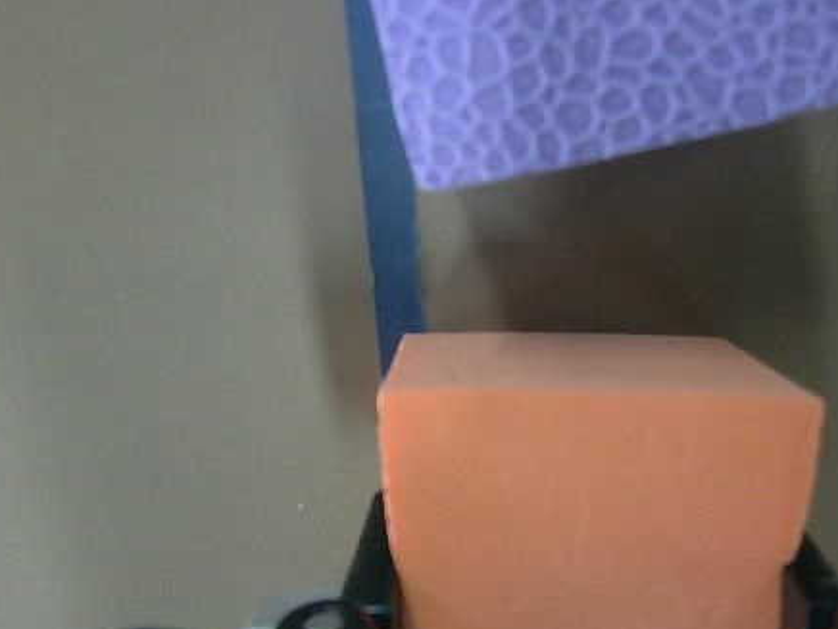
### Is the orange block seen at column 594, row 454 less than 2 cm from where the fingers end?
No

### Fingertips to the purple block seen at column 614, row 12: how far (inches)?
Roughly 3.6 in

